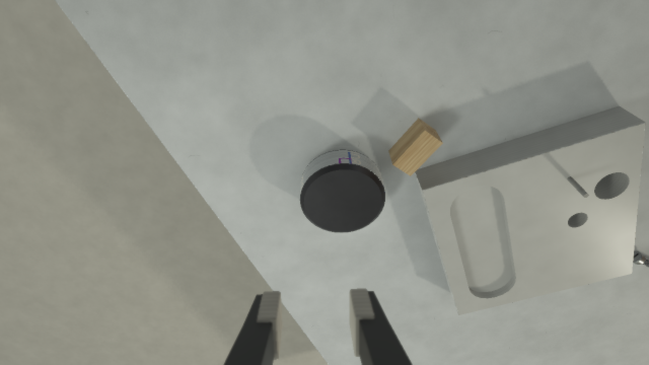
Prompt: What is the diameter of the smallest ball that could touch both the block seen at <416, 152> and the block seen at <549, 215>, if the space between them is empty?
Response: ~0.6 inches

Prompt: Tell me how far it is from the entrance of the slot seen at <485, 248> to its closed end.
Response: ~0.4 inches

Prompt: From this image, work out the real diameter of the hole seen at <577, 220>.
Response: ~0.8 inches

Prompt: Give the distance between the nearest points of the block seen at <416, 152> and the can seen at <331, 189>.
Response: ~0.7 inches

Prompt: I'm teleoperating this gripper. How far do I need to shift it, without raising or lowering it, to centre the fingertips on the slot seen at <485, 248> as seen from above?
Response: ~9.4 inches

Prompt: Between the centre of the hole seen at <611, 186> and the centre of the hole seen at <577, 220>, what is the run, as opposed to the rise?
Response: ~1.8 inches

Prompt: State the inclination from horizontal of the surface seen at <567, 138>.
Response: ~90 degrees

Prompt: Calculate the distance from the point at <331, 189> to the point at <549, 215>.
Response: ~8.8 inches

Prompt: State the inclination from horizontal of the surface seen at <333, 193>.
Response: ~0 degrees

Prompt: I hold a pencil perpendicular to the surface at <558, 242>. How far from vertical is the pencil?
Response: ~0 degrees

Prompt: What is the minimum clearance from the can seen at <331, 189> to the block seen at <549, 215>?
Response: ~1.4 inches

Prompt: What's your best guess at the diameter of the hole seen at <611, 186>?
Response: ~1.3 inches

